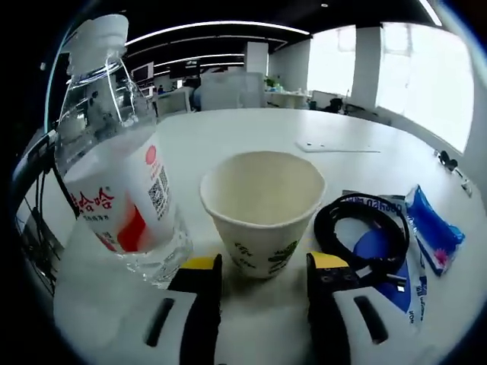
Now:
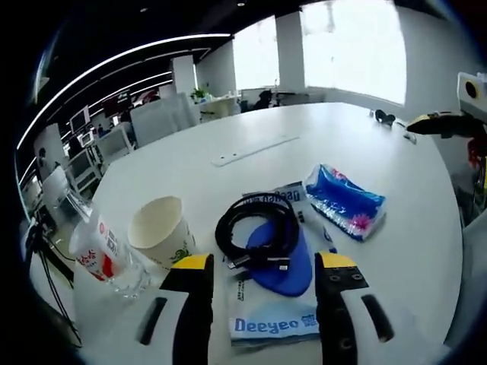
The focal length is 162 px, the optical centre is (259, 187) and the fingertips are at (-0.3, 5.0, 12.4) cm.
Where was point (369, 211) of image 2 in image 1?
[450, 246]
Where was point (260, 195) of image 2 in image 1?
[367, 197]
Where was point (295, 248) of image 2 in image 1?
[400, 268]
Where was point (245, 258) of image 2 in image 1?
[367, 269]
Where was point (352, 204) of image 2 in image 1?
[438, 236]
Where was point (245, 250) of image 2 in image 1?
[362, 259]
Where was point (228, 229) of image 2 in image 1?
[331, 226]
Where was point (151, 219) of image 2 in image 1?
[243, 179]
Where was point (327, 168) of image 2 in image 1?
[423, 191]
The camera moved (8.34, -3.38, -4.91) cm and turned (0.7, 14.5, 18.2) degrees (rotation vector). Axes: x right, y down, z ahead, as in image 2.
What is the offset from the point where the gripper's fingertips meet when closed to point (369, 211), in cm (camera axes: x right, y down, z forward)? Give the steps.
In image 1: (450, 246)
Lens distortion: too large to triangulate
Depth: about 19.2 cm
Right of the camera: about 16.0 cm
Down from the camera: about 3.4 cm
Offset = (right, down, depth) - fingertips = (16.0, 3.4, 19.2) - (-0.3, 5.0, 12.4) = (16.3, -1.6, 6.8) cm
Between the fingers? no
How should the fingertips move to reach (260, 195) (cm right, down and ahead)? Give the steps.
In image 1: (367, 197)
Lens distortion: too large to triangulate
Depth: about 24.0 cm
Right of the camera = (x - centre x) * depth / focal length = (260 - 259) * 24.0 / 162 = 0.1 cm
Down from the camera = (y - centre y) * depth / focal length = (195 - 187) * 24.0 / 162 = 1.2 cm
Offset = (right, down, depth) - fingertips = (0.1, 1.2, 24.0) - (-0.3, 5.0, 12.4) = (0.4, -3.8, 11.6) cm
Between the fingers? no
